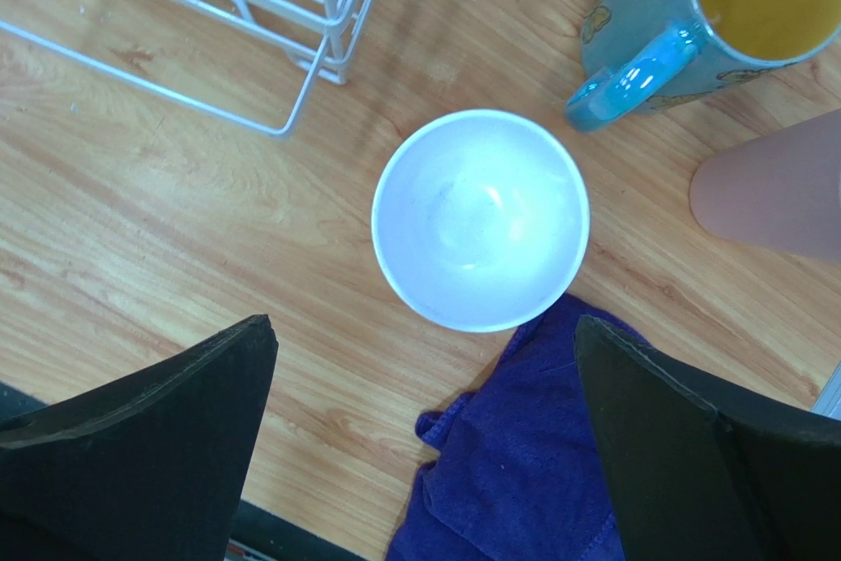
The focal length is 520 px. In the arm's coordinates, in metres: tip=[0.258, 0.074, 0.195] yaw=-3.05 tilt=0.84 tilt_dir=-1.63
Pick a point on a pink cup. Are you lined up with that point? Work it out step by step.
Pink cup: at (840, 190)
Going straight down, the gripper lands at: (388, 287)
Gap right in the image: about 0.189 m
Gap up in the image: about 0.045 m
Image right, in the arm's axes = (cos(yaw), sin(yaw)) = (cos(-3.05), sin(-3.05)) = (-0.996, -0.091)
Image up, in the arm's axes = (-sin(yaw), cos(yaw)) = (0.091, -0.996)
Move = gap right * image right + gap up * image up = 0.189 * (-0.996, -0.091) + 0.045 * (0.091, -0.996) = (-0.184, -0.062) m
New position = tip + move = (0.258, 0.074) + (-0.184, -0.062) = (0.074, 0.012) m
Length of the move = sqrt((-0.184)^2 + (-0.062)^2) = 0.194 m
Lined up (within 0.02 m)? 0.194 >= 0.02, so no
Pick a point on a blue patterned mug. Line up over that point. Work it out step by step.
Blue patterned mug: at (706, 32)
Going straight down, the gripper lands at: (388, 287)
Gap right in the image: about 0.133 m
Gap up in the image: about 0.112 m
Image right, in the arm's axes = (cos(yaw), sin(yaw)) = (cos(-3.05), sin(-3.05)) = (-0.996, -0.091)
Image up, in the arm's axes = (-sin(yaw), cos(yaw)) = (0.091, -0.996)
Move = gap right * image right + gap up * image up = 0.133 * (-0.996, -0.091) + 0.112 * (0.091, -0.996) = (-0.122, -0.124) m
New position = tip + move = (0.258, 0.074) + (-0.122, -0.124) = (0.136, -0.050) m
Length of the move = sqrt((-0.122)^2 + (-0.124)^2) = 0.174 m
Lined up to begin with (within 0.02 m)? 0.174 >= 0.02, so no
